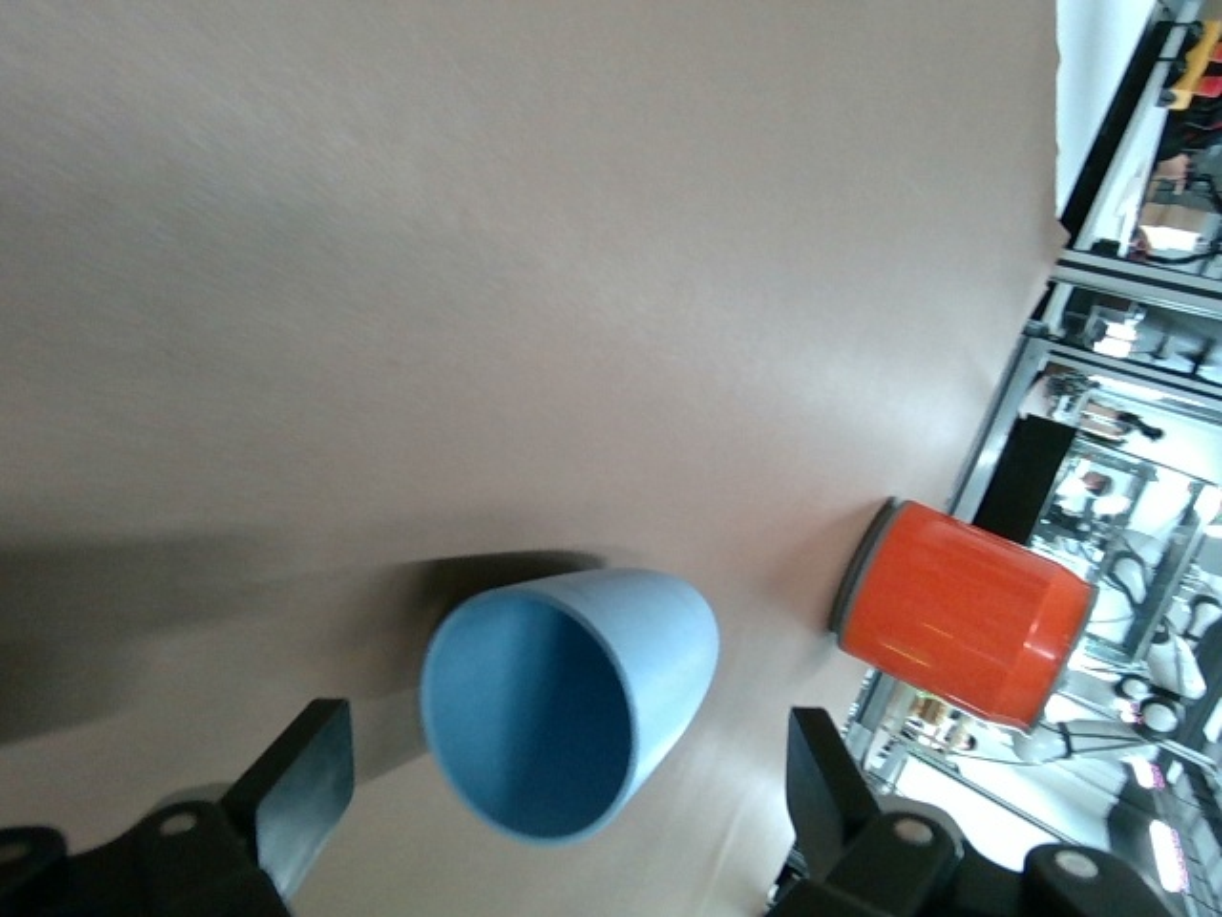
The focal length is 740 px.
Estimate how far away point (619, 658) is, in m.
0.20
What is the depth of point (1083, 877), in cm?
9.5
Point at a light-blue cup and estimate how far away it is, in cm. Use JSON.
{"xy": [562, 686], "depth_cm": 26.5}
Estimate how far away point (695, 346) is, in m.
0.29
